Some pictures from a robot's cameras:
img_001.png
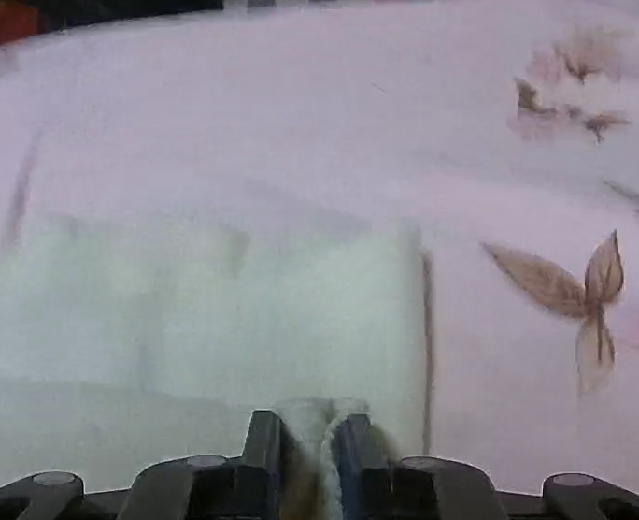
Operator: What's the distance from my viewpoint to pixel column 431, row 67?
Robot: 32.3cm.
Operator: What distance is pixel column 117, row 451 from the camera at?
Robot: 14.9cm.
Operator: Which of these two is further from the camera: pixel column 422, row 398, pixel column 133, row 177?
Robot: Pixel column 133, row 177.
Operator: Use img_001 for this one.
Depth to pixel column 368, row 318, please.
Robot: 20.1cm.
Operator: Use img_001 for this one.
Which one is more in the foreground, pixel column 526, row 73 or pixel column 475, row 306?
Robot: Pixel column 475, row 306.
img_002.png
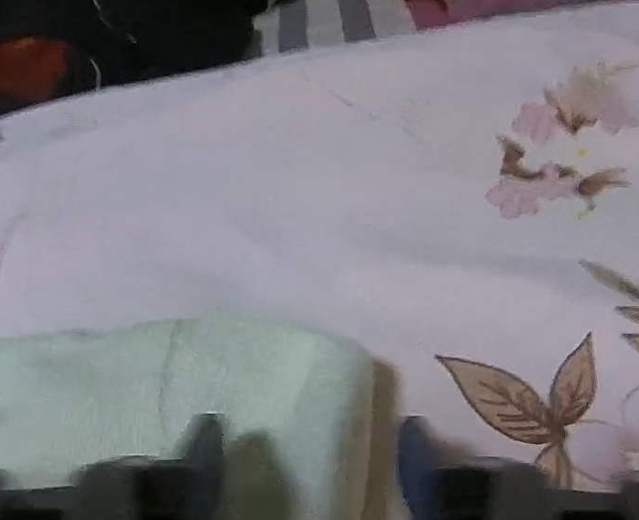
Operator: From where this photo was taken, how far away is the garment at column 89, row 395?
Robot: 17.5cm.
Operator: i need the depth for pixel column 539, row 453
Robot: 18.5cm.
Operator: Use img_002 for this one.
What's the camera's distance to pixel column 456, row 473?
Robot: 10.0cm.
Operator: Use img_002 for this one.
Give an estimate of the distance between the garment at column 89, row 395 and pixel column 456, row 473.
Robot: 11.1cm.
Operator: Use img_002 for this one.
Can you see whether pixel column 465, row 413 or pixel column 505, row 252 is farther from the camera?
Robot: Pixel column 505, row 252.
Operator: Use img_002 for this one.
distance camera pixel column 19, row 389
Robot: 18.7cm.
